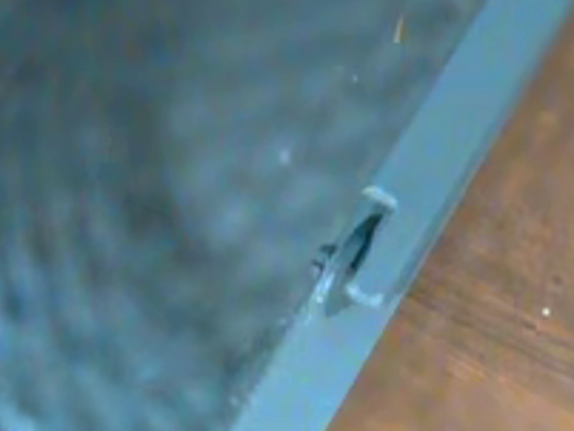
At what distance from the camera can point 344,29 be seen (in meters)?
0.445

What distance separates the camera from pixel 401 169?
178 mm

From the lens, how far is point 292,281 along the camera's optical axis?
1.457 ft

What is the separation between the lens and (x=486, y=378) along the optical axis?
0.445 m

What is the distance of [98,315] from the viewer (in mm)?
466

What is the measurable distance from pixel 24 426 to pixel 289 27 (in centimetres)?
22.4

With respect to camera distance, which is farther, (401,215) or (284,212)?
(284,212)

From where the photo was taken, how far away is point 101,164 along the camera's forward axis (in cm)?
47.1

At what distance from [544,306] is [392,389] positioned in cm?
8.4

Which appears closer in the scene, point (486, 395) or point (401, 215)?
point (401, 215)

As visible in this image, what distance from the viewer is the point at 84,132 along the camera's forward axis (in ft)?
1.555

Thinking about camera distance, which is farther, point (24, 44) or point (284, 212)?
point (24, 44)

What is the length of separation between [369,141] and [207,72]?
3.38 inches

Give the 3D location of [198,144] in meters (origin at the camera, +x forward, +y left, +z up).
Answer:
(0.460, 0.039, 0.034)

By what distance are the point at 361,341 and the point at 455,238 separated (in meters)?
0.275

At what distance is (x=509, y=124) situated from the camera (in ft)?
1.473

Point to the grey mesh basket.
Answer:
(432,141)

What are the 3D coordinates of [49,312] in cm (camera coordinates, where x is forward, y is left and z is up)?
(47.2, 10.7, -4.5)
